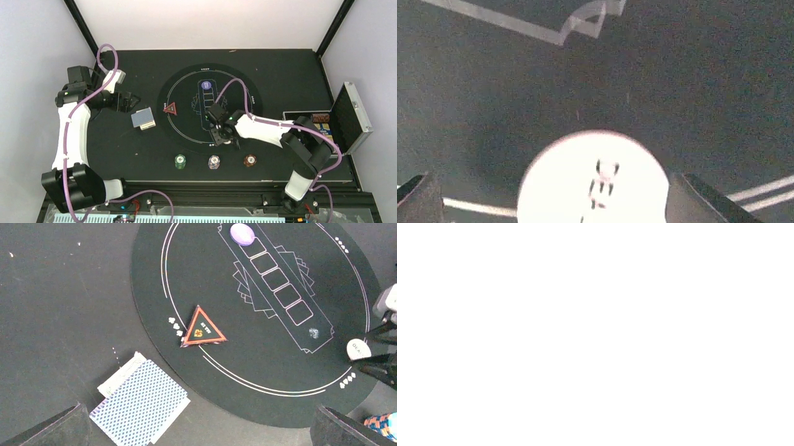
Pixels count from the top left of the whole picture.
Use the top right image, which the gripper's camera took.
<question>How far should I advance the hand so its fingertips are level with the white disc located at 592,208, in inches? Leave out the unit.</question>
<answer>0.4</answer>
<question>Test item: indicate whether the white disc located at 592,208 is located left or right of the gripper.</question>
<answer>right</answer>
